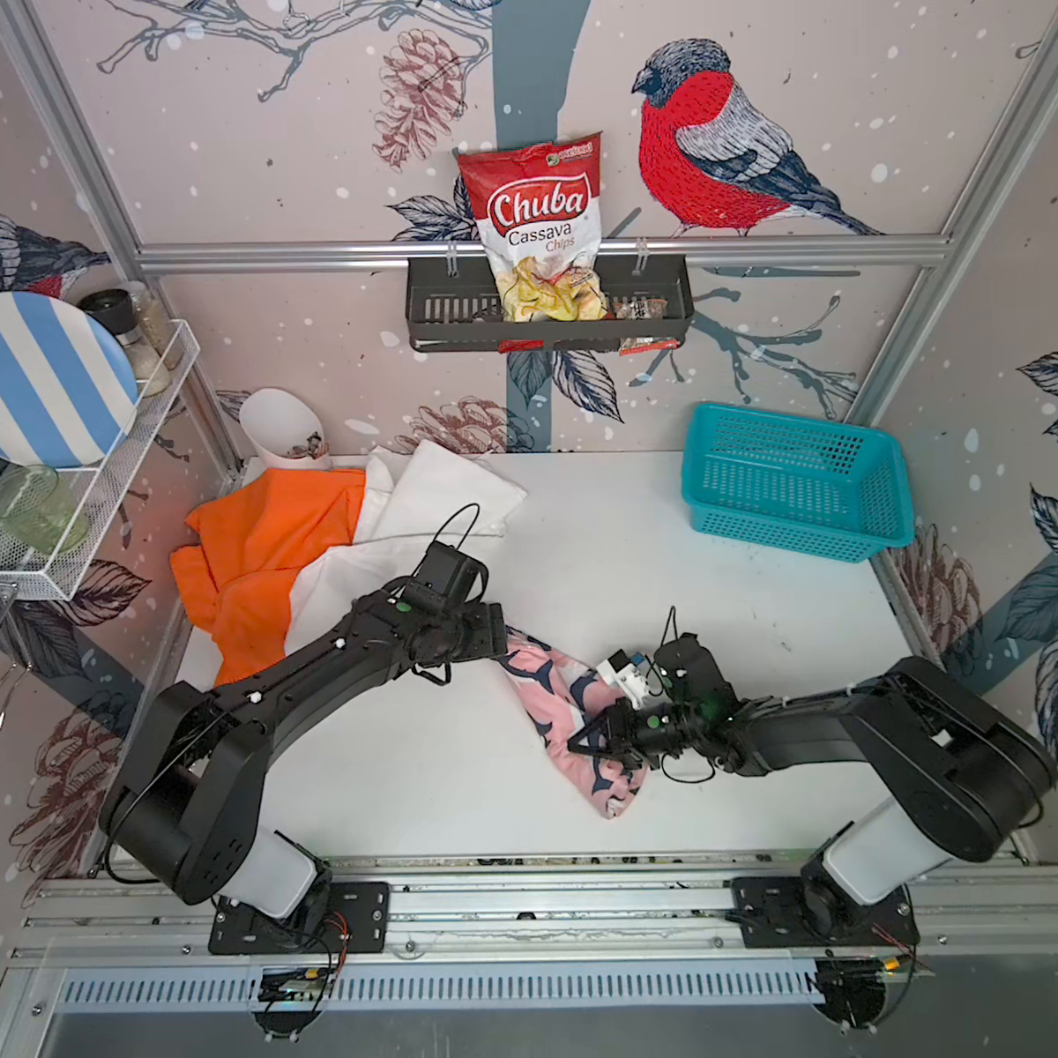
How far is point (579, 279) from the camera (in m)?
0.90
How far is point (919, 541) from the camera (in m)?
1.06
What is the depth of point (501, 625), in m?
0.81
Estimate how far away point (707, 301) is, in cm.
105.7
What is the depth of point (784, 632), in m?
1.00
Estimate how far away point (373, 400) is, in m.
1.19
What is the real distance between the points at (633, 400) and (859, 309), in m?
0.40
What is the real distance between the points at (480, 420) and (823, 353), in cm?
62.7
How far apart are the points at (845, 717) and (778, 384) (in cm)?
82.9
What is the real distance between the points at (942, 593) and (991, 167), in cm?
60.7
